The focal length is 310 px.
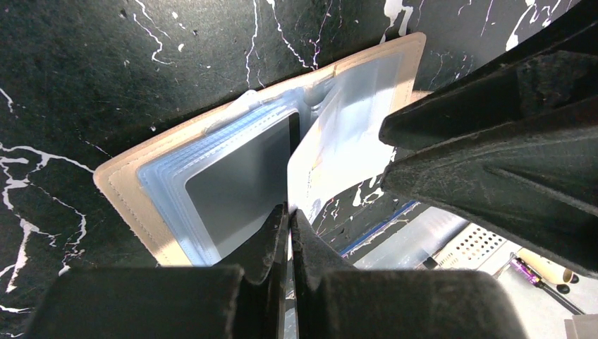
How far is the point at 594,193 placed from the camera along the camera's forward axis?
0.306 ft

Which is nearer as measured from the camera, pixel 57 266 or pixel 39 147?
pixel 39 147

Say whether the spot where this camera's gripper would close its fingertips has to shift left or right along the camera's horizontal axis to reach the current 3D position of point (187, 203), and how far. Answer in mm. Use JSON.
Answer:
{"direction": "left", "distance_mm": 39}

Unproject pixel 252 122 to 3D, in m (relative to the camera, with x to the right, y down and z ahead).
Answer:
(-0.016, -0.019, 0.119)

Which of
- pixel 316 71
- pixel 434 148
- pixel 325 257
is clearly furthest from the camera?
pixel 316 71

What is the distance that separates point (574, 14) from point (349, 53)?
0.080 meters

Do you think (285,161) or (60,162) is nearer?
(60,162)

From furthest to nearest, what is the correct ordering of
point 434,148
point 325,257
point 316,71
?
point 316,71 → point 434,148 → point 325,257

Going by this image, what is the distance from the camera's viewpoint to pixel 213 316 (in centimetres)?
3.0

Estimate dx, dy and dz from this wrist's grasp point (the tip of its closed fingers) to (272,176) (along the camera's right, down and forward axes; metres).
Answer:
(-0.007, -0.016, -0.007)

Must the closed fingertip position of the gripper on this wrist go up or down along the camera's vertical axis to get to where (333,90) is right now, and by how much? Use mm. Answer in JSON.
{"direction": "up", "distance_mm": 55}

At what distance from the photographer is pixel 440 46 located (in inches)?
6.94

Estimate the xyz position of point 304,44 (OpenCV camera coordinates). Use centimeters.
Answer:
(0.4, -5.0, 11.9)

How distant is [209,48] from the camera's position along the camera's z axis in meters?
0.098

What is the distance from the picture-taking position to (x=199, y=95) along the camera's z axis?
10.7 cm

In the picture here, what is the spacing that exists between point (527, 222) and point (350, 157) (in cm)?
9.6

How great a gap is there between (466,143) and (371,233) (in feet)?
0.812

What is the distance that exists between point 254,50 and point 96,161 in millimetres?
65

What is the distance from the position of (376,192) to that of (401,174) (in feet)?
0.523

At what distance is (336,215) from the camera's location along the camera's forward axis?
245mm

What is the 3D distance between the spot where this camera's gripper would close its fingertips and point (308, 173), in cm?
2.0

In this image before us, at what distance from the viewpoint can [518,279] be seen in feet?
7.926

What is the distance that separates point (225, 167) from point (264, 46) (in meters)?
0.048

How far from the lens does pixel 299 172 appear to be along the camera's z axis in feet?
0.453

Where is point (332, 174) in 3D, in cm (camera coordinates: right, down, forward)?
(2.3, 0.1, 18.3)

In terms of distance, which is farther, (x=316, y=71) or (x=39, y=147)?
(x=316, y=71)

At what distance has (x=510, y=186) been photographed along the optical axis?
10.2 cm
